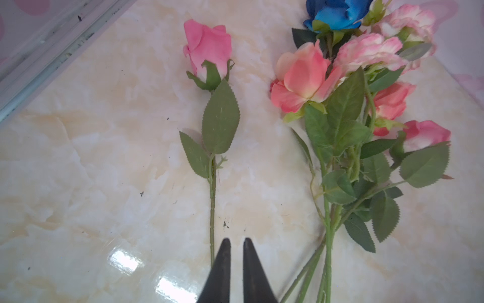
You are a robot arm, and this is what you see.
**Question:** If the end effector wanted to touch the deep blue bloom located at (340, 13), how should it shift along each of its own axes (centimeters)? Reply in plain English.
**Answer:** Measured from the fingertips in gripper coordinates, the deep blue bloom located at (340, 13) lies 13.2cm to the right, 13.6cm up and 19.3cm forward.

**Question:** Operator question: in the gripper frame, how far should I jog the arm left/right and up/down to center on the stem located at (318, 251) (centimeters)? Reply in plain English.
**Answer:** The in-plane displacement from the gripper axis to the stem located at (318, 251) amounts to 10.6cm to the right and 11.4cm down.

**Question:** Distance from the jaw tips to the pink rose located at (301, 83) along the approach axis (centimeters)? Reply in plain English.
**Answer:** Along the gripper's pointing direction, the pink rose located at (301, 83) lies ahead of the fingertips by 14.0cm.

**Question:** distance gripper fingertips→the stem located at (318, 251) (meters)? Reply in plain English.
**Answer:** From the end effector fingertips to the stem located at (318, 251) it is 0.173m.

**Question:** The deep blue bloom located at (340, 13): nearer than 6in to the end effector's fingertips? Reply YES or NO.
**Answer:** NO

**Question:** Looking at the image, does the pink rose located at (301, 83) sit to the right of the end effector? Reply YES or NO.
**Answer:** YES

